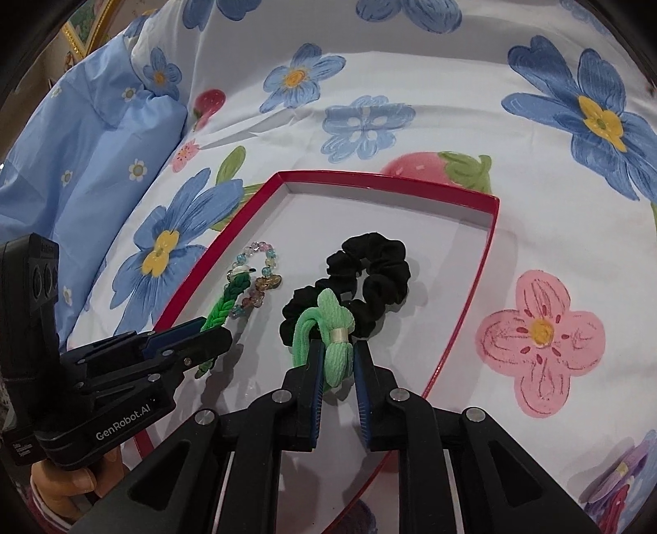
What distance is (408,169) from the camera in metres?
0.191

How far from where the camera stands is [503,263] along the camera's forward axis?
13.1 cm

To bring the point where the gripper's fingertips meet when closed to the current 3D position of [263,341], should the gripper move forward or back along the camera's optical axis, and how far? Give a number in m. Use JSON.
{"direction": "forward", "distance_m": 0.042}

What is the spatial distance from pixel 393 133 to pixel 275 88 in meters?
0.229

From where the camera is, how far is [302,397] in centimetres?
7.9

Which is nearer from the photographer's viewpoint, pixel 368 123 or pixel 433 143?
pixel 433 143

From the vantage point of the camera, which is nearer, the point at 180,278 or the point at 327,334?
the point at 327,334

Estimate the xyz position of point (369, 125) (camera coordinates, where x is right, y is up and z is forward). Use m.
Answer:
(0.039, 0.171, 0.238)

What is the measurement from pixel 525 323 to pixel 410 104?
239mm

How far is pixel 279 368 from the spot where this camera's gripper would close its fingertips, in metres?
0.050

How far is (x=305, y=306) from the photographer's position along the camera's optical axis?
0.476 ft

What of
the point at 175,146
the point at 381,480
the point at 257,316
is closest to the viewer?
the point at 381,480

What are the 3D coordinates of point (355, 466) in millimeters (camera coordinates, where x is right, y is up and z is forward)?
(11, -96, 106)

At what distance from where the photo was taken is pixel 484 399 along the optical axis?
10.1cm

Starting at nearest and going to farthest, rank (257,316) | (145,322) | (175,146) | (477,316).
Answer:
(477,316) < (257,316) < (145,322) < (175,146)

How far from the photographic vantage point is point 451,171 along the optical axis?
0.548 ft

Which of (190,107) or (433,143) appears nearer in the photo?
(433,143)

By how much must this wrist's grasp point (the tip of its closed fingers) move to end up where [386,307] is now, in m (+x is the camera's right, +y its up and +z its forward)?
(0.030, 0.021, 0.020)

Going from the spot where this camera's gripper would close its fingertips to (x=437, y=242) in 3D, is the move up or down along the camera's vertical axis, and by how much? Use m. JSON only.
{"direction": "up", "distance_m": 0.063}

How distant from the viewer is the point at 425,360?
0.124 metres

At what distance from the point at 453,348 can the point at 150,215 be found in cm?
48.0

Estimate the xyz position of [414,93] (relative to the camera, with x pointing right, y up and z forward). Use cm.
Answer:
(9.0, 21.3, 21.6)

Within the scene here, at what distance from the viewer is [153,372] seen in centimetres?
10.0

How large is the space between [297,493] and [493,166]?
0.831ft

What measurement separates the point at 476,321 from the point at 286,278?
0.451 feet

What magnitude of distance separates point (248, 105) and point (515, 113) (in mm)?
389

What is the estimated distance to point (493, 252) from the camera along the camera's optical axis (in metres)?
0.137
